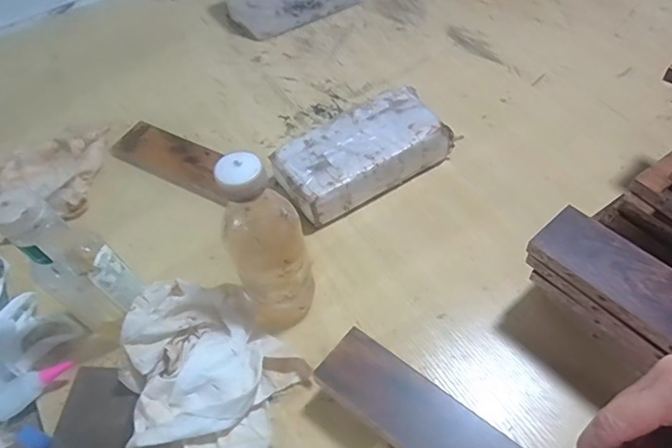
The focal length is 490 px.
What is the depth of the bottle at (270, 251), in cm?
47.4
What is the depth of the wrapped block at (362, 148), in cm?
63.6
